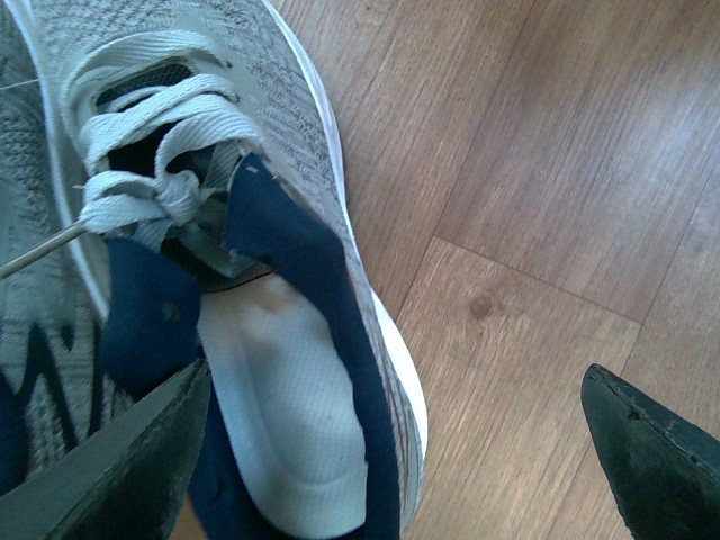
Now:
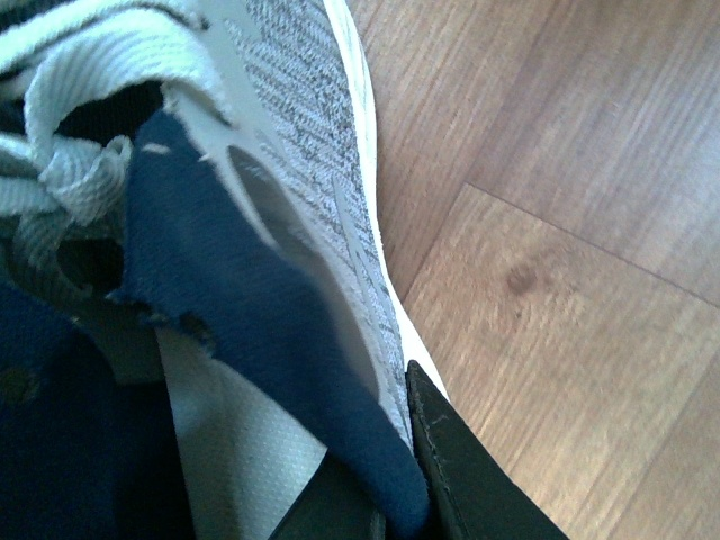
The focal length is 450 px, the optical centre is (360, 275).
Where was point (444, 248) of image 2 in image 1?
[421, 286]
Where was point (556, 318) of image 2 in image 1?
[509, 335]
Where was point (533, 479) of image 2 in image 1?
[502, 461]
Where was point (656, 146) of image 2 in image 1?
[573, 201]
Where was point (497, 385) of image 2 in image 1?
[469, 389]
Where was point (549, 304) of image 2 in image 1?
[503, 324]
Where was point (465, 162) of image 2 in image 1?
[432, 220]
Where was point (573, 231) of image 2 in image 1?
[517, 267]
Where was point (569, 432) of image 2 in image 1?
[526, 422]
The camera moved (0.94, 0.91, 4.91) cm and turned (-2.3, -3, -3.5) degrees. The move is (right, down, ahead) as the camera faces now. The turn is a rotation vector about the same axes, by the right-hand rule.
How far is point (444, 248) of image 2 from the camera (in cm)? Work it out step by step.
In image 1: (421, 286)
Lens distortion: small
With the camera's turn undone = (421, 286) rotated by (2.3, 3, 3.5) degrees = (445, 272)
Parallax in y = 272 - 248 = 24 px
Pixels from centre = 272 - 275 = -3 px
Depth = (focal length * move down - pixels from centre * move ahead) / parallax = (450 * 0.91 - (-3) * 4.91) / 24 = (409.5 - (-14.73)) / 24 = 424.23 / 24 = 17.7 cm
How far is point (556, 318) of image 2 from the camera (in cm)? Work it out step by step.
In image 1: (509, 335)
Lens distortion: small
With the camera's turn undone = (509, 335) rotated by (2.3, 3, 3.5) degrees = (531, 327)
Parallax in x = 531 - 556 = -25 px
Pixels from centre = 531 - 360 = 171 px
Depth = (focal length * move right - pixels from centre * move ahead) / parallax = (450 * 0.94 - 171 * 4.91) / (-25) = (423 - 839.61) / (-25) = -416.61 / (-25) = 16.7 cm
